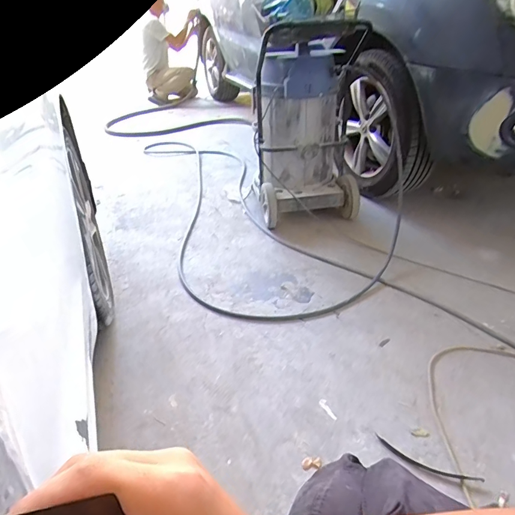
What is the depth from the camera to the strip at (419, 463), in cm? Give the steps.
Edge pixels: (376, 437), (484, 481)
Actual span across the line of sight ≈ 25.7 cm
Span in the image = √((484 - 376)² + (481 - 437)²) = 117 px
Focal length ≈ 420 px
Distance from the camera = focal length · actual span / span in the image = 420 · 25.7 / 117 = 92.3 cm
